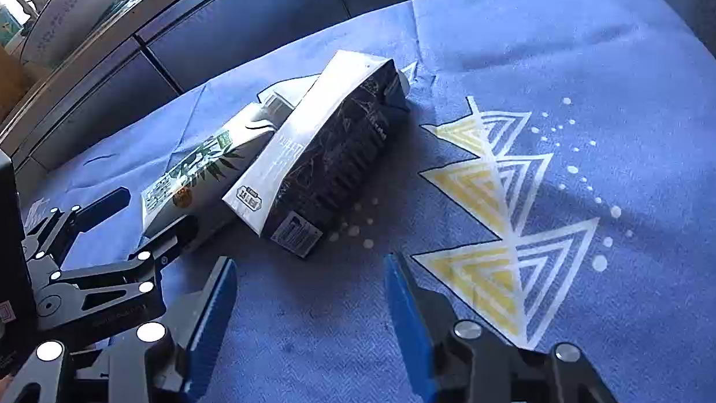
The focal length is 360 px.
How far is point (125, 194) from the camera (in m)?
0.275
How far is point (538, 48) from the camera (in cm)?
20.0
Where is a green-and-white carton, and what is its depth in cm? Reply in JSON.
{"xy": [195, 169], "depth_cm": 22.9}
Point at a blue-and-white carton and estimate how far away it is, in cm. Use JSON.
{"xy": [334, 152], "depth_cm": 18.9}
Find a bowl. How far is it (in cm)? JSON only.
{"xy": [73, 2], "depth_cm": 56.6}
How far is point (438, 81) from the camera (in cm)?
22.7
